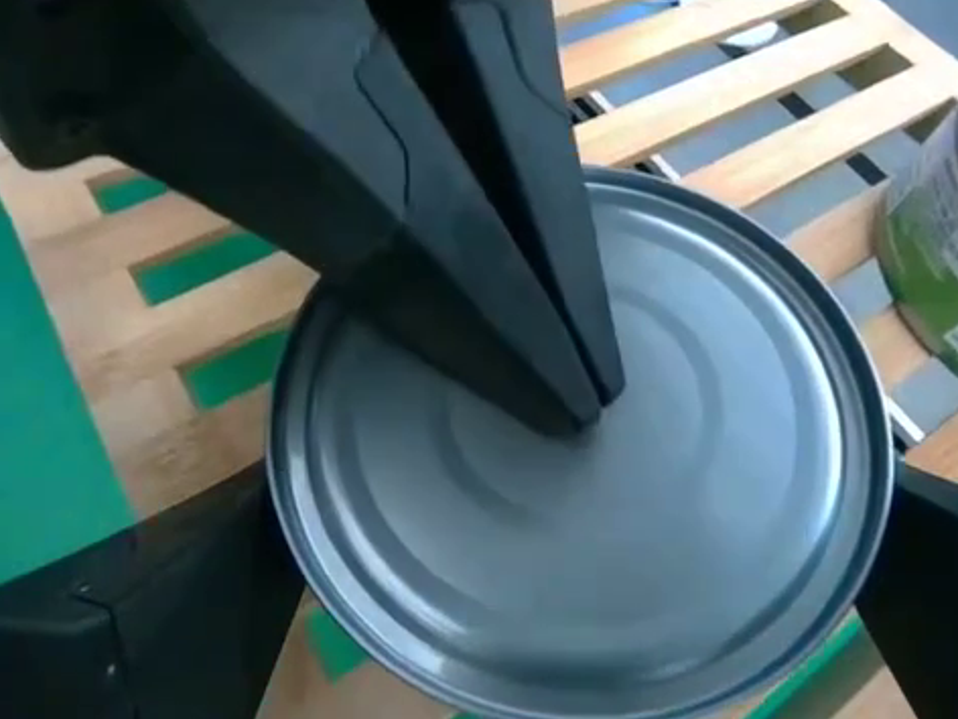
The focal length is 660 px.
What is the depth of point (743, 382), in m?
0.095
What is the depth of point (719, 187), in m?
0.164
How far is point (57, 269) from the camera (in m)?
0.135
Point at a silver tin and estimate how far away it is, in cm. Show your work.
Location: (605, 575)
Endpoints: (313, 587), (864, 348)
Apparent size = sqrt((864 - 313)^2 + (587 - 348)^2) = 601 px
True size: about 8.2 cm
Depth = focal length * true size / apparent size = 660 * 8.2 / 601 = 9.0 cm
